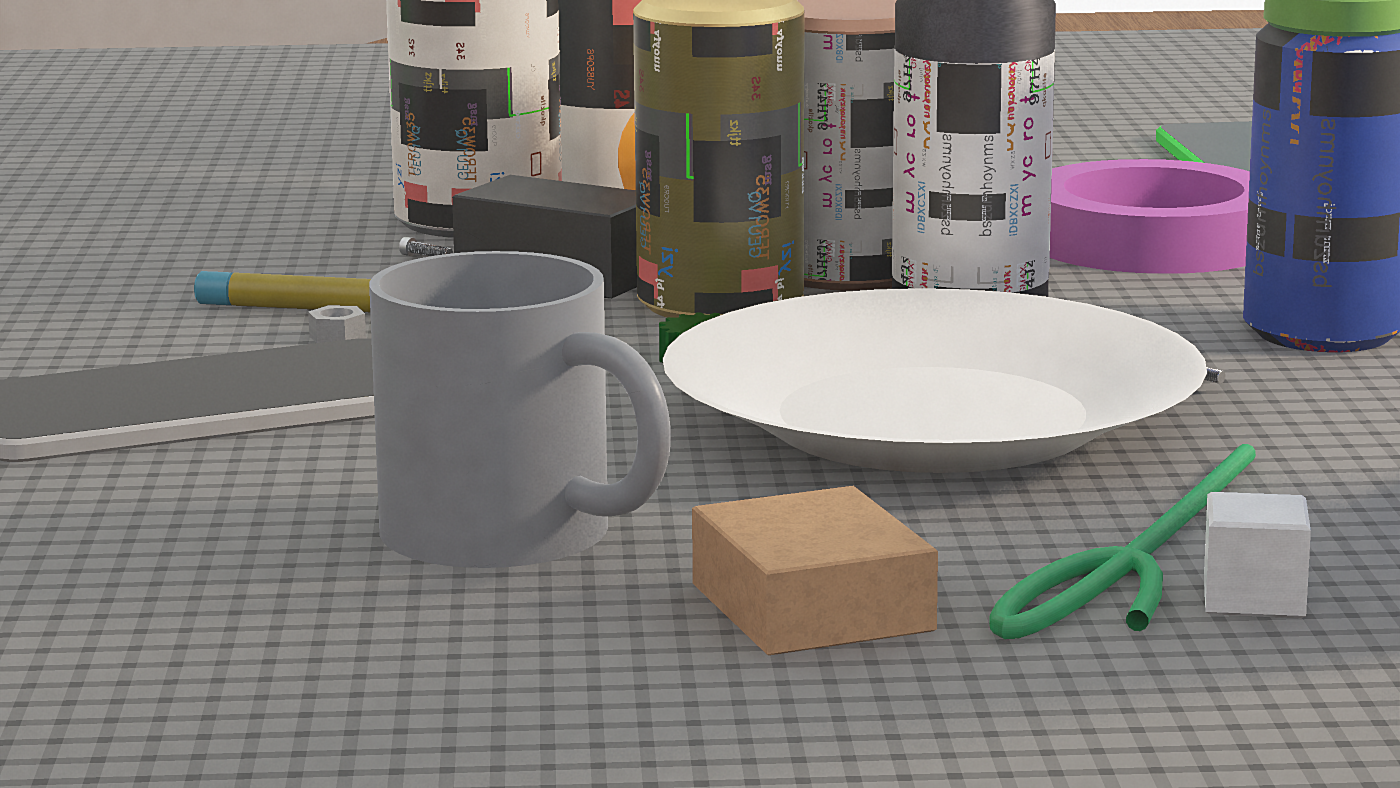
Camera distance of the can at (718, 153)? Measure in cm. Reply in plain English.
Its depth is about 116.3 cm.
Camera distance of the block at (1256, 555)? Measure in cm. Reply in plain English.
Its depth is about 87.9 cm.
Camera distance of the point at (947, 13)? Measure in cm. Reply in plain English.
Its depth is about 113.9 cm.
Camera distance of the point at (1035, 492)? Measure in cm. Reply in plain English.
Its depth is about 99.2 cm.
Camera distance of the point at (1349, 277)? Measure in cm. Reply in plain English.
Its depth is about 112.8 cm.
